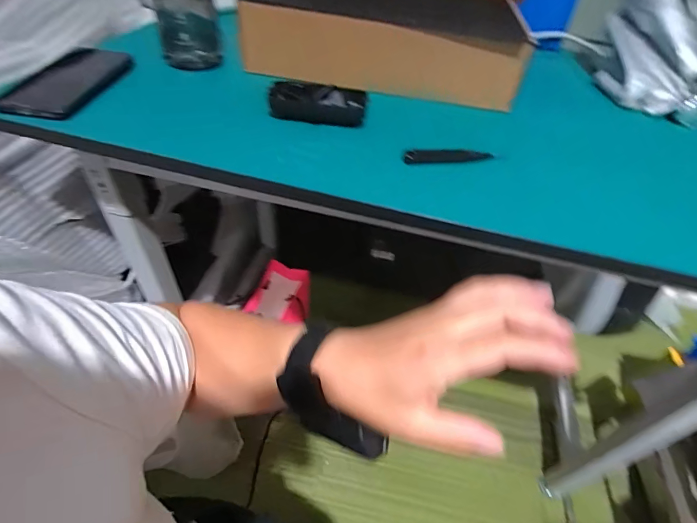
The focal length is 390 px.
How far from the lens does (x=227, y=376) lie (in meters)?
0.291

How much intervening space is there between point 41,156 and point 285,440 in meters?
0.736

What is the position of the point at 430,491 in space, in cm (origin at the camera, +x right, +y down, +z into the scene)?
(18.5, 51.9, 87.5)

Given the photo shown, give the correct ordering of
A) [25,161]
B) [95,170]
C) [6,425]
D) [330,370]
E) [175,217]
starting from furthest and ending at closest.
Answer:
[175,217] > [25,161] > [95,170] > [330,370] > [6,425]

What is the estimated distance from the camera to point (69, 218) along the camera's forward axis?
2.137 ft

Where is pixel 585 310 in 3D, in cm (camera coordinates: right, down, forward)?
(69.9, 14.5, 112.8)

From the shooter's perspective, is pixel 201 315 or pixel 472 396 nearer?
pixel 201 315

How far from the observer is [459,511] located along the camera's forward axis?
0.850 meters

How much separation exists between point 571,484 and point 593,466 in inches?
3.00

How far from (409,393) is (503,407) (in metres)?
0.931

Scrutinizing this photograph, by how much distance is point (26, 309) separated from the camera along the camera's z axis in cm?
18.3

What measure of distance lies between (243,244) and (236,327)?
0.935 metres

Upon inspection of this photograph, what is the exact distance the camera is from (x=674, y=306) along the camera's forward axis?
132.5 centimetres

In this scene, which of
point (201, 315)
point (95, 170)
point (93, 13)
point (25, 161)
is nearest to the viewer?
point (201, 315)

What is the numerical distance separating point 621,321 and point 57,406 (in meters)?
1.441

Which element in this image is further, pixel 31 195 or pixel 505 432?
pixel 505 432

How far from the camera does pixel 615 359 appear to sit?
1.199 metres

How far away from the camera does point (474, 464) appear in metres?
0.922

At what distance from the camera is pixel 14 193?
0.577 m

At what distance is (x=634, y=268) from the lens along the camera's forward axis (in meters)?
0.336

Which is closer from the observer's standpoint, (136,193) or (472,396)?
(136,193)

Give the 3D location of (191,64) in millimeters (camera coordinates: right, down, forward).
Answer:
(-217, -273, 552)

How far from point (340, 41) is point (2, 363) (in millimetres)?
477
